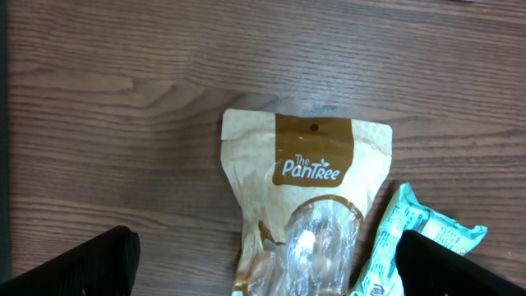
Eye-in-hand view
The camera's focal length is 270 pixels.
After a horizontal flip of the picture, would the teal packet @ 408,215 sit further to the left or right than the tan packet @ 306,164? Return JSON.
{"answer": "left"}
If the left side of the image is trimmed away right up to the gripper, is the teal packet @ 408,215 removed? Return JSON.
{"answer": "no"}
